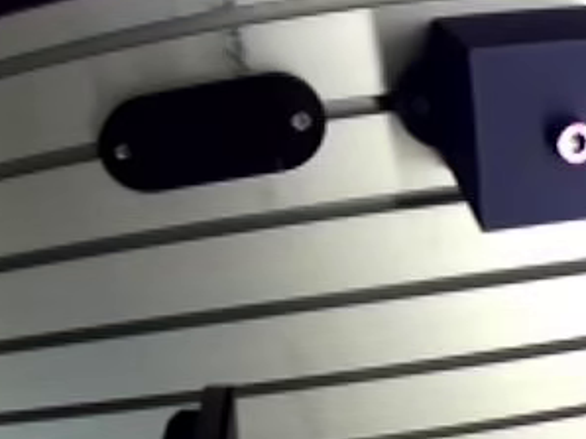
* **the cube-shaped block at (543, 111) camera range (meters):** 0.264
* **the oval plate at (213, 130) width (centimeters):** 4.5
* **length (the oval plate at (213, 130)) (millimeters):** 105
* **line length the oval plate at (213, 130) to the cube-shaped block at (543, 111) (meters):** 0.144
